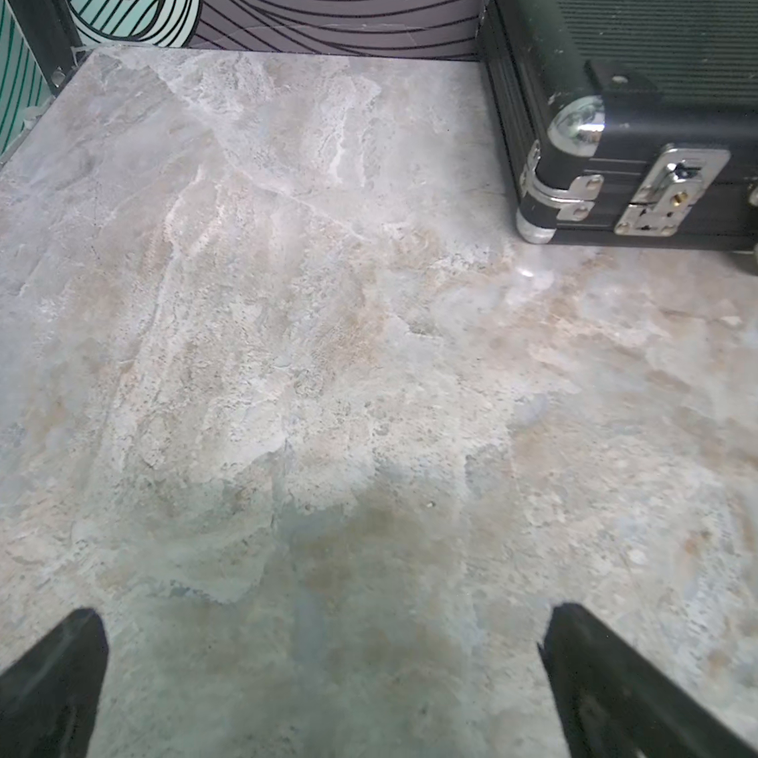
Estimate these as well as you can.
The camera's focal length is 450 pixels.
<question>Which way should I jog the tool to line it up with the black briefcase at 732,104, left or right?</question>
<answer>Right.</answer>
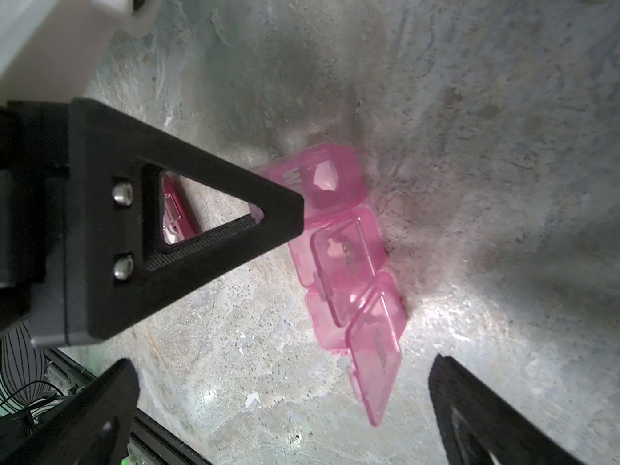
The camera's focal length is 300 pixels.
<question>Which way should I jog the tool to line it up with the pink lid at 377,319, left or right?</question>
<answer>Right.</answer>
